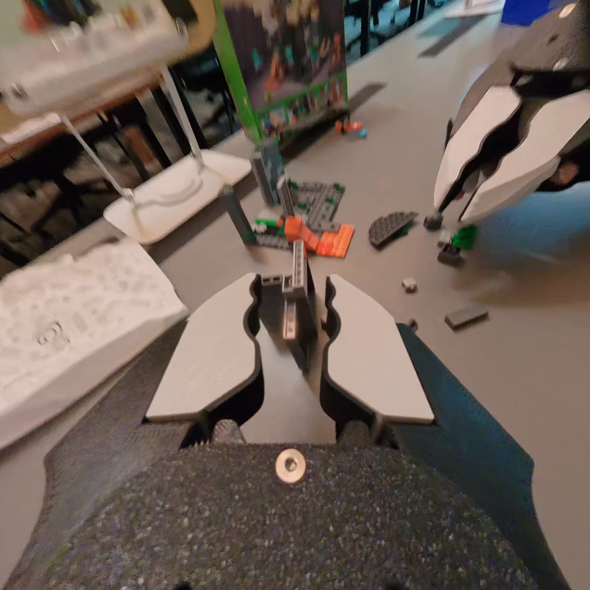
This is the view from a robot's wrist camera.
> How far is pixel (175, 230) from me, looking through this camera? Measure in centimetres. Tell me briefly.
The z-distance from the camera to pixel (175, 230) is 35.7 centimetres.
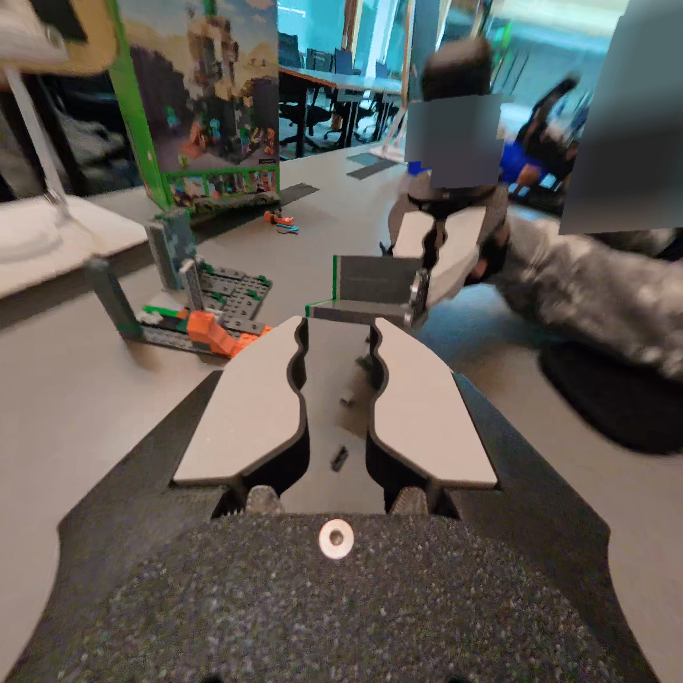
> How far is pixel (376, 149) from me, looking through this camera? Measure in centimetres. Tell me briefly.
The z-distance from the camera to pixel (376, 149) is 107.1 centimetres.
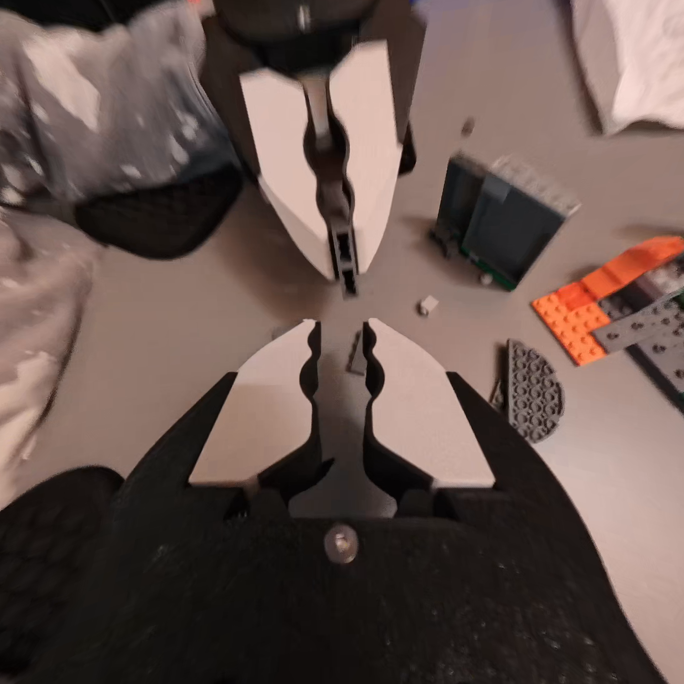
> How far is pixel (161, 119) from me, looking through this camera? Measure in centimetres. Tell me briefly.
The z-distance from the camera to pixel (161, 119) is 23.1 centimetres.
